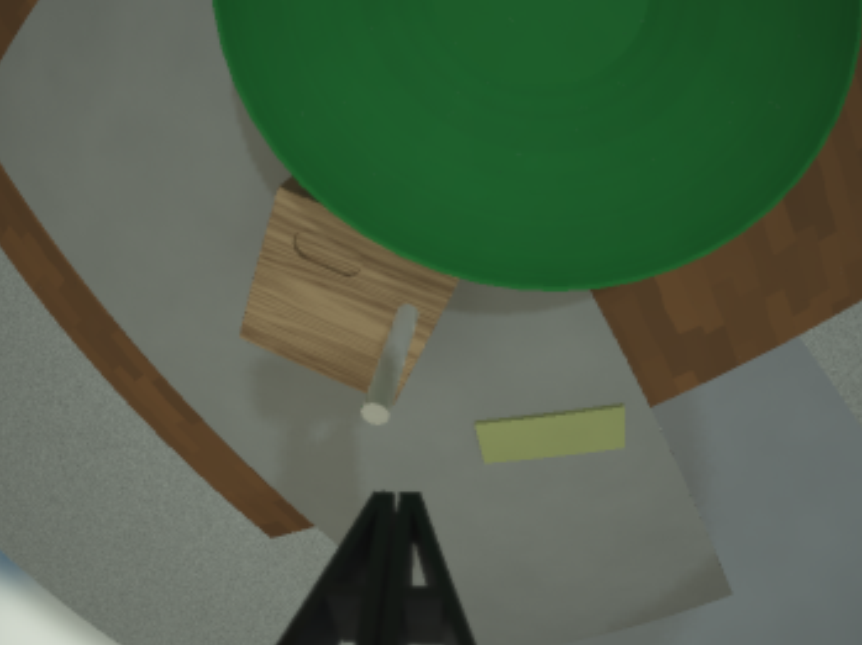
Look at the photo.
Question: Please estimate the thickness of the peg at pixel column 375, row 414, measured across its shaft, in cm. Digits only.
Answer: 1

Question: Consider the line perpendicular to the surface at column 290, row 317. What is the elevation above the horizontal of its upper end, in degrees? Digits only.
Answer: 90

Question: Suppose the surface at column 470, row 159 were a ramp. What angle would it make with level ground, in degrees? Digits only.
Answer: 36

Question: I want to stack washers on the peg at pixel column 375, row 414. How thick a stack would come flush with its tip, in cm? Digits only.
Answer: 7

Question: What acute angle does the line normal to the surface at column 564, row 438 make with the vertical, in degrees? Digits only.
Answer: 0

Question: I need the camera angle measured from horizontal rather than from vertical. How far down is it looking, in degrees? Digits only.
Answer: 57

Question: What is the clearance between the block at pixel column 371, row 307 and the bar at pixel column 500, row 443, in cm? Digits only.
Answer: 5

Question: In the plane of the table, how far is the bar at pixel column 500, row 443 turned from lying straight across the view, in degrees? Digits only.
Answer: 13

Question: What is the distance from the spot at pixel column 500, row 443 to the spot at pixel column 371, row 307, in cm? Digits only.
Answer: 12

